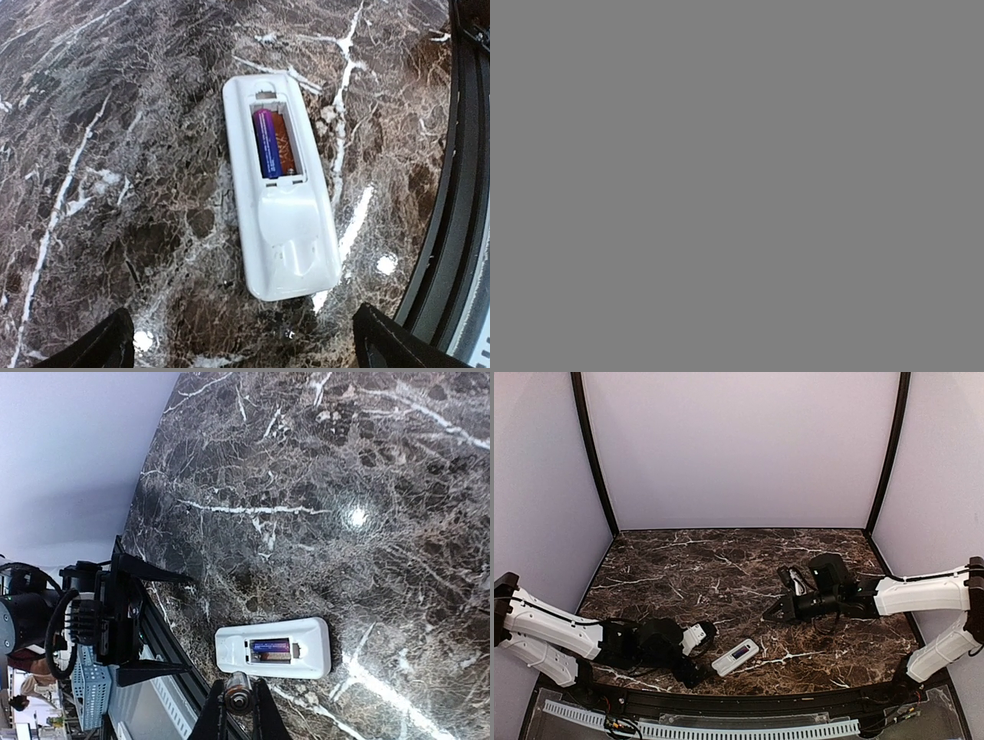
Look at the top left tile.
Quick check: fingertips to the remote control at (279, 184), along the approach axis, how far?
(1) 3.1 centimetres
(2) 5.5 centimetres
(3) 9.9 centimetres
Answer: (2)
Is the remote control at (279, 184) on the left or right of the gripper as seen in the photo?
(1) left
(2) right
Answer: (2)
